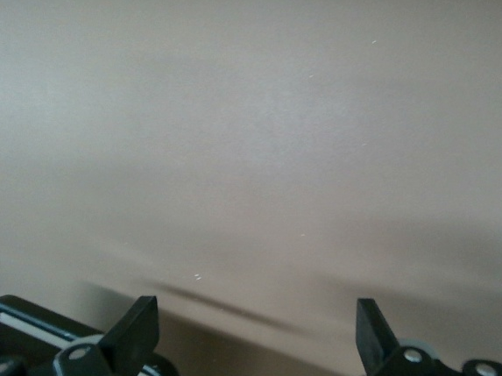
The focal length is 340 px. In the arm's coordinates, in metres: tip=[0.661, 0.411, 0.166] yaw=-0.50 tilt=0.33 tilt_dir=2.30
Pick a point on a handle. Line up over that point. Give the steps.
Handle: pixel (38, 315)
Where the gripper would land: (322, 243)
Offset right in the image ≈ -0.180 m
Offset up in the image ≈ -0.035 m
Image right, in the arm's axes = (cos(yaw), sin(yaw)) = (cos(-0.50), sin(-0.50)) = (0.878, -0.479)
Image up, in the arm's axes = (-sin(yaw), cos(yaw)) = (0.479, 0.878)
Move = offset right × image right + offset up × image up = -0.180 × (0.878, -0.479) + (-0.035) × (0.479, 0.878) = (-0.175, 0.055) m
New position = tip + move = (0.661, 0.411) + (-0.175, 0.055) = (0.486, 0.466) m
Distance to move = √((-0.175)² + 0.055²) = 0.183 m
Already lined up (within 0.02 m)? 0.183 ≥ 0.02, so no
